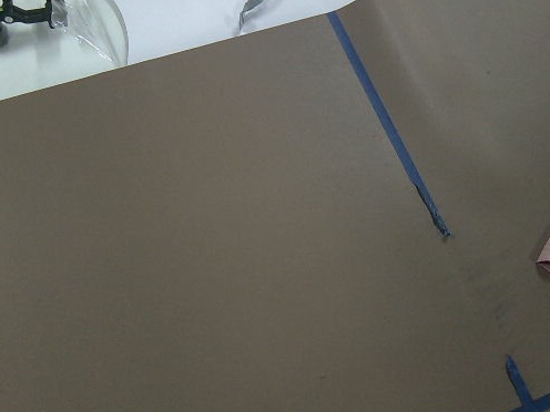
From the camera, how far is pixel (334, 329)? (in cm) Estimated at 41.2 centimetres.
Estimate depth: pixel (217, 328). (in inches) Maybe 15.9 inches.
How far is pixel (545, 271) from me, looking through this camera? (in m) 0.443 metres.
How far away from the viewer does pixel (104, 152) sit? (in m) Close to 0.450 metres.
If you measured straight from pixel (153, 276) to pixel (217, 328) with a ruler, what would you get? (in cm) Best guess: 6.7 centimetres.
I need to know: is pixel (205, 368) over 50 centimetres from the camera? No.
